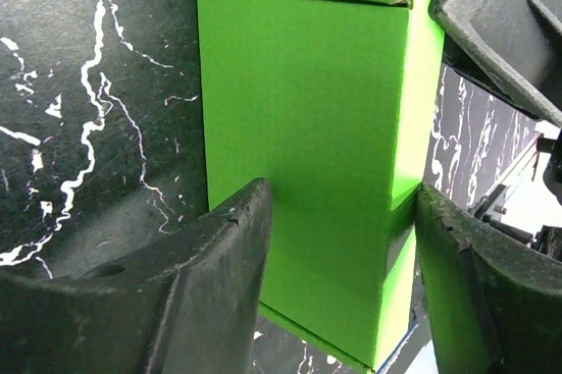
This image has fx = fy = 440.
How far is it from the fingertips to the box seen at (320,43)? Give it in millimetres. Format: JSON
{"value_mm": 50}
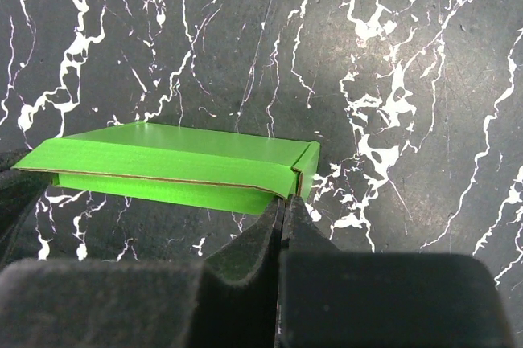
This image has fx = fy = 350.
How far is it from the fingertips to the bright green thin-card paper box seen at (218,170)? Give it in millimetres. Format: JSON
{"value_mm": 32}
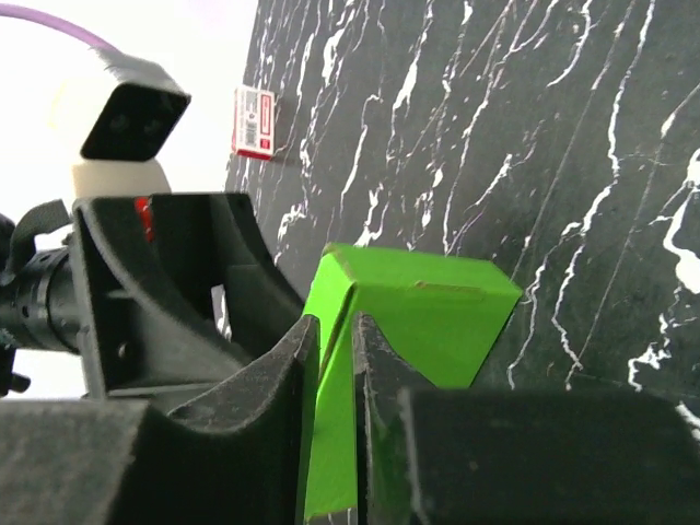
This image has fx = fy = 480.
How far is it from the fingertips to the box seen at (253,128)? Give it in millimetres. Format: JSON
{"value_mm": 364}
